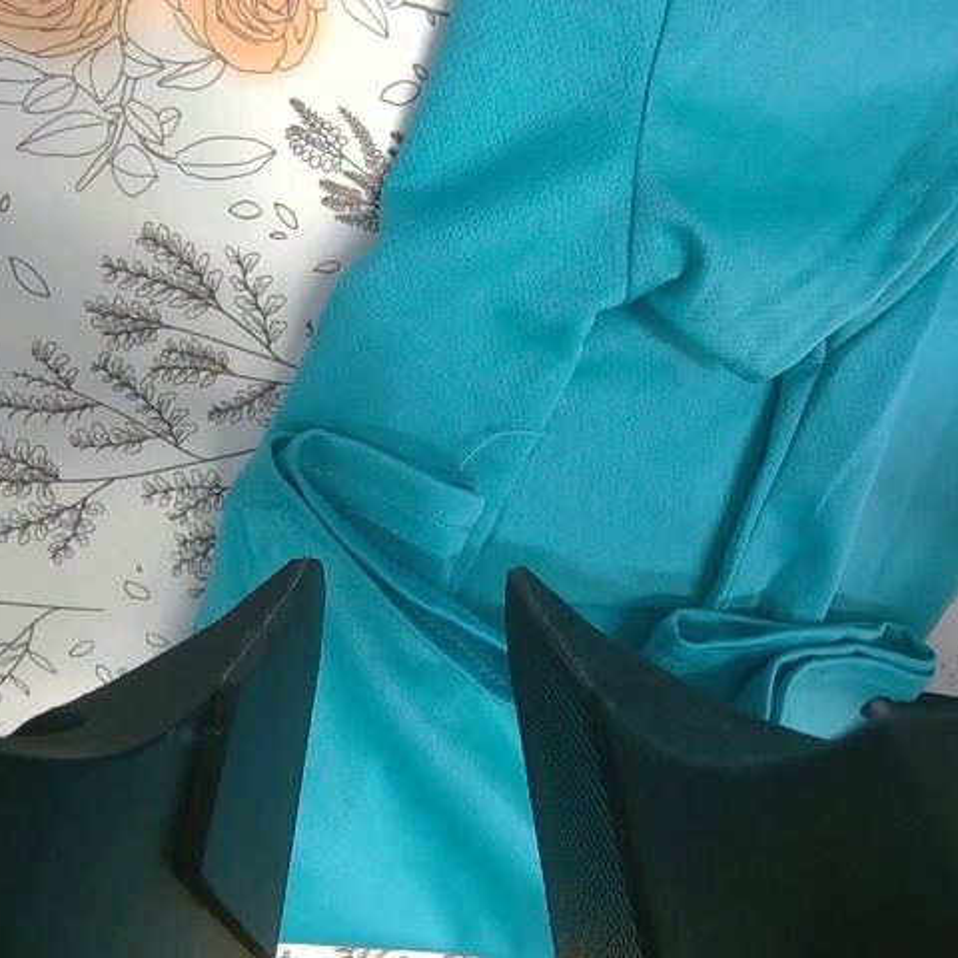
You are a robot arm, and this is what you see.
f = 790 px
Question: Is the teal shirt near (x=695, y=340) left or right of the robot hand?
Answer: right

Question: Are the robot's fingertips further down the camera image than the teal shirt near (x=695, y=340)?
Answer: yes

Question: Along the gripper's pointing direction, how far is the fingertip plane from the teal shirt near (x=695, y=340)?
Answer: 0.068 m

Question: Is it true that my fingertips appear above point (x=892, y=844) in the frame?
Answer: yes

